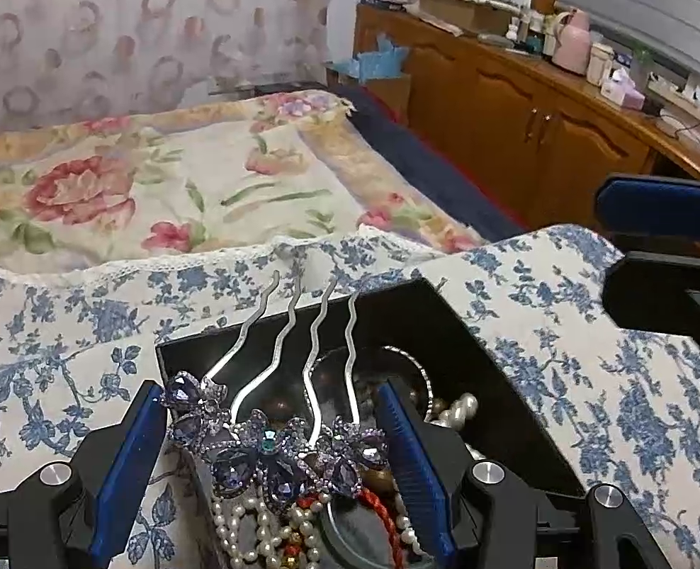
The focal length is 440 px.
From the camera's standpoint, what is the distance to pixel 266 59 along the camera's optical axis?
5.942 ft

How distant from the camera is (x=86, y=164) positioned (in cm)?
85.8

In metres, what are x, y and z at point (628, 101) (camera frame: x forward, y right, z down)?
(1.100, 0.925, -0.562)

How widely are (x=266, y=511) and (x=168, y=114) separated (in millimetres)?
1182

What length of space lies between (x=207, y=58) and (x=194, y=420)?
77.58 inches

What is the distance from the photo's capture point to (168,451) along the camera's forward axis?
17.9 cm

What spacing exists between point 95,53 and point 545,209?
1832 millimetres

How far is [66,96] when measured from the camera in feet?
4.644

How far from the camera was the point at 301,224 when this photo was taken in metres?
0.793

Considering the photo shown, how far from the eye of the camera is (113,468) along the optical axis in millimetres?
72

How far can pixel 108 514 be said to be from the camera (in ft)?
0.205

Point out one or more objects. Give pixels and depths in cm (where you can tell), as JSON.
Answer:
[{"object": "black jewelry box", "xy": [475, 377], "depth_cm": 18.9}, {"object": "purple jewelled hair comb", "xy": [274, 445], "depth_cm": 10.4}, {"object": "flowered blanket", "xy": [131, 186], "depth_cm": 81.6}, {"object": "wooden cabinet", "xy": [522, 107], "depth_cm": 133.2}, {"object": "red cord", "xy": [379, 560]}, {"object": "blue-and-white floral pillow", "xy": [3, 399], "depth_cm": 17.1}]

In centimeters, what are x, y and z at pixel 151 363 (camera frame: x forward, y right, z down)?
(21.2, -10.4, 4.3)

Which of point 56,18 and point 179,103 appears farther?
point 179,103

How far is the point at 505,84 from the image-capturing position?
4.460 feet

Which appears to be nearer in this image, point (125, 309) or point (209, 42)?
point (125, 309)

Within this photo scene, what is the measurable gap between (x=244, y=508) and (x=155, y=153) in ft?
3.157
